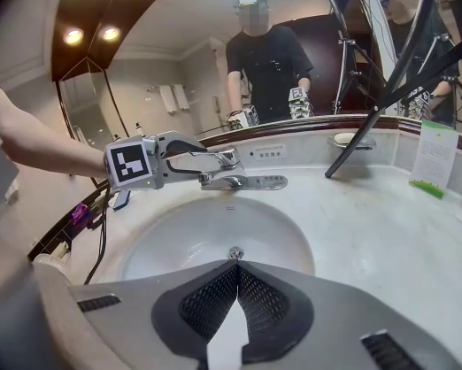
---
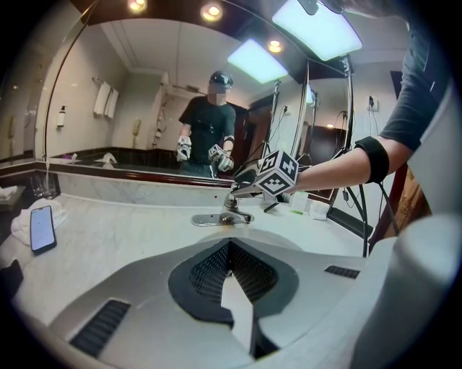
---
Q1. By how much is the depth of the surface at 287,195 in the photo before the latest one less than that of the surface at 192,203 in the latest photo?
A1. 169 millimeters.

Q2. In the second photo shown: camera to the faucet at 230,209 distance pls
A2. 373 millimeters.

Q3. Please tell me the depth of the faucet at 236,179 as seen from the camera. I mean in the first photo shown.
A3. 347 millimeters.

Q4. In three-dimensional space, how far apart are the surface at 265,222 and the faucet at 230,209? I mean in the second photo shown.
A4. 204 millimeters.

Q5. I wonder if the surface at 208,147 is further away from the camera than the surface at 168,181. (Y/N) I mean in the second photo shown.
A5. Y.

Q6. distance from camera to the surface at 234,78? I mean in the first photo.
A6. 740 millimeters.

